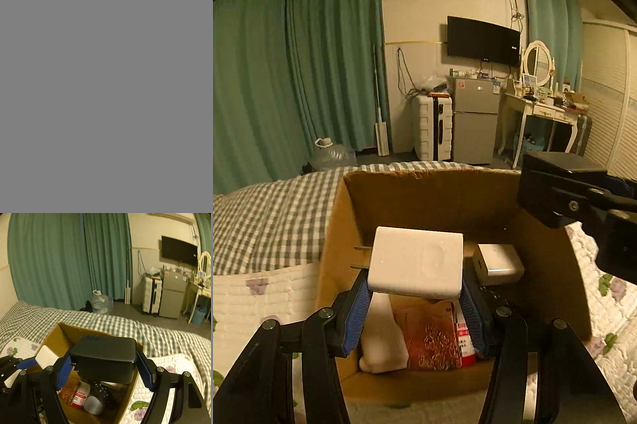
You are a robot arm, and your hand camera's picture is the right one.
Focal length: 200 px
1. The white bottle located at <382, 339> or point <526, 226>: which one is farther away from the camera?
point <526, 226>
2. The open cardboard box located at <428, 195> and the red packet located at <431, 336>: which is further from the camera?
the open cardboard box
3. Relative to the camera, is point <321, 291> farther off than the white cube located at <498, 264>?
no
